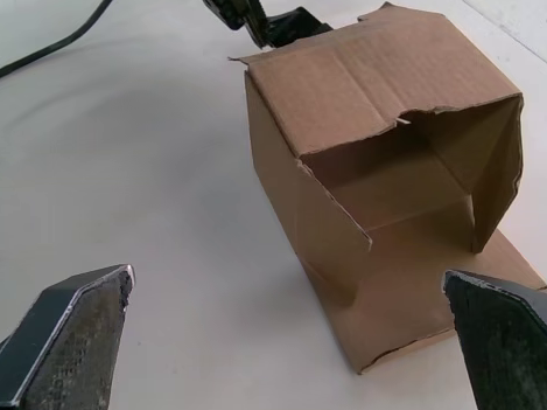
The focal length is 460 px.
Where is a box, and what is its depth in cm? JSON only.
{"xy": [384, 122], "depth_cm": 18.7}
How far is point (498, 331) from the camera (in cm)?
8.1
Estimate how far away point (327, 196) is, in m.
0.18
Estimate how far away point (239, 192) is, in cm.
26.3
